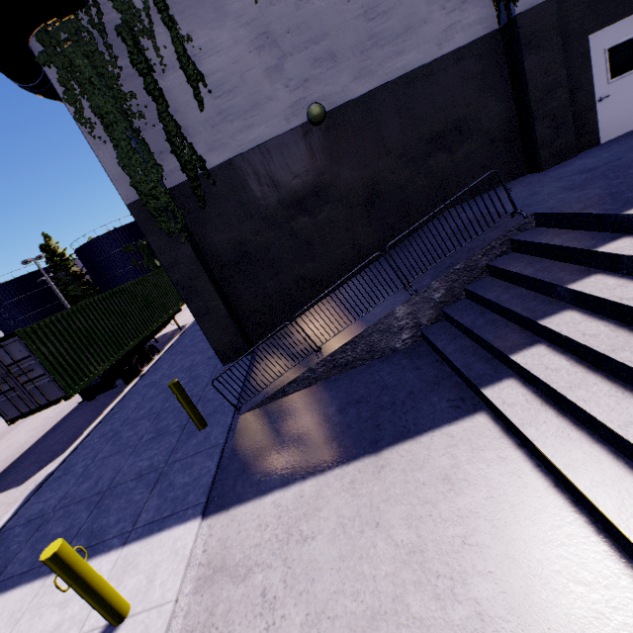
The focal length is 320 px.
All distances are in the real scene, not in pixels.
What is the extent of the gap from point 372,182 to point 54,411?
16043 mm

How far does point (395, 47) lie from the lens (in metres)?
7.55

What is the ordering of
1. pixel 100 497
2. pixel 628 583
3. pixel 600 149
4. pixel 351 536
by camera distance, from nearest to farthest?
pixel 628 583 → pixel 351 536 → pixel 100 497 → pixel 600 149

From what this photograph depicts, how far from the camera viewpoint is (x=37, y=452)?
1022 centimetres

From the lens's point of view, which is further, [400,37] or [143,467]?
[400,37]

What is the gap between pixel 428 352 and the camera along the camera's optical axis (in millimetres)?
5742

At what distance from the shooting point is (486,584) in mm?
2537

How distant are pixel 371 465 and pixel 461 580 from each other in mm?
1524

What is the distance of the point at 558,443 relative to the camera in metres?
3.05

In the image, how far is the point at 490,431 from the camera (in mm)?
3762

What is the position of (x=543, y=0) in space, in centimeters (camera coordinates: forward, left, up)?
(700, -502, 699)

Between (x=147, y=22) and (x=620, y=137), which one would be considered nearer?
(x=147, y=22)

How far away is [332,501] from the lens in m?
3.79

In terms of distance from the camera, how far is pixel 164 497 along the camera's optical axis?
5094mm

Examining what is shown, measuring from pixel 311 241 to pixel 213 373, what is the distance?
4739mm

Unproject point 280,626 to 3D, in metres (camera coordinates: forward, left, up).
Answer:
(2.86, 0.33, -2.81)

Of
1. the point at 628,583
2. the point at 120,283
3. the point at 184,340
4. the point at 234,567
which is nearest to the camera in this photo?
the point at 628,583

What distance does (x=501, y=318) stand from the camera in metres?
4.88

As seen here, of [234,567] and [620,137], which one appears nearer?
[234,567]

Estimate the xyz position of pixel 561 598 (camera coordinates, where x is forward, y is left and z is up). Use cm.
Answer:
(229, -177, -204)

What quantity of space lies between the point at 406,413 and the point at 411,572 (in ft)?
6.65

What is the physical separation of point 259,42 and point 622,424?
9.53 meters

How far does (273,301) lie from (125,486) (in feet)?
18.1
